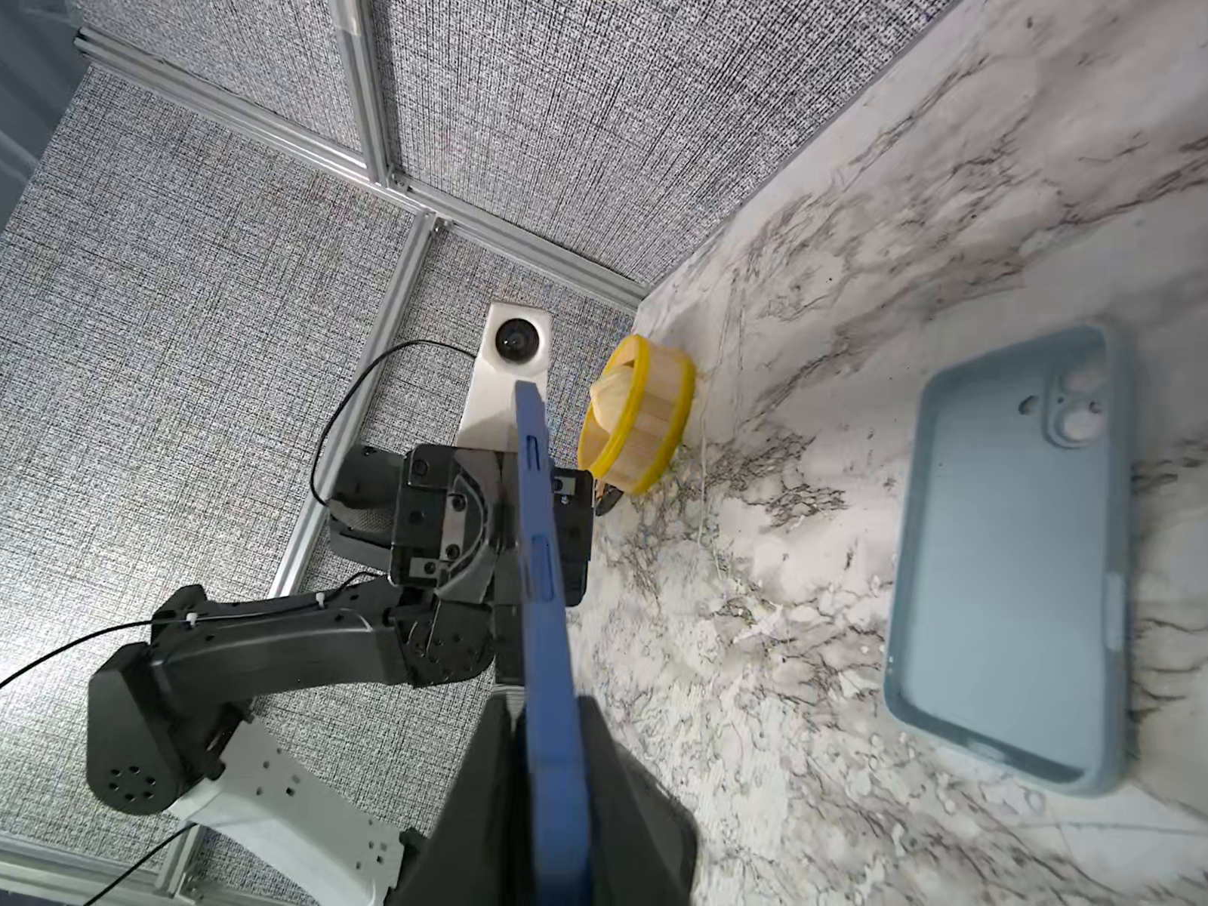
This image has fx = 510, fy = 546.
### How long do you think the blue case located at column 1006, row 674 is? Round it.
approx. 15 cm

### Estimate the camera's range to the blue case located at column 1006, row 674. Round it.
approx. 18 cm

